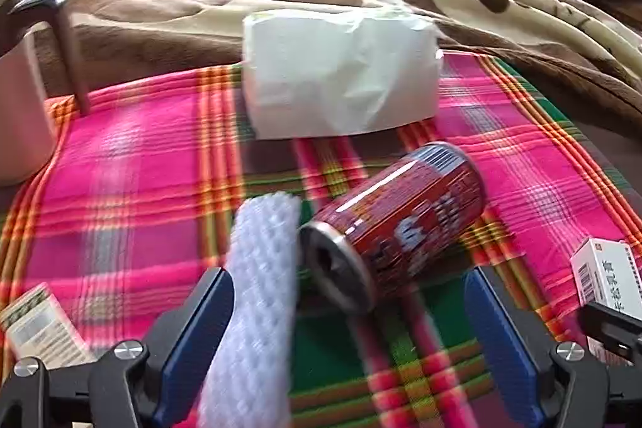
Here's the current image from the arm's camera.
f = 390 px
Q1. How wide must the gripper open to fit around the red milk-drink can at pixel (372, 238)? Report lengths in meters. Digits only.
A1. 0.044

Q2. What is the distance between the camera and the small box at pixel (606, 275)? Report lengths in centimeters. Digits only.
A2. 16.8

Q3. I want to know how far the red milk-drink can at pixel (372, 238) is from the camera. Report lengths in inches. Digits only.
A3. 5.9

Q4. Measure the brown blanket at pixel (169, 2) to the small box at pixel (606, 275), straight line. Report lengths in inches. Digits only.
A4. 24.8

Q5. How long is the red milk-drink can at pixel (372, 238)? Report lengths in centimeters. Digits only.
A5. 9.4

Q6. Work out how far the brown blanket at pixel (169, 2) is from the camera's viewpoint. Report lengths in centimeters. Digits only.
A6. 51.9

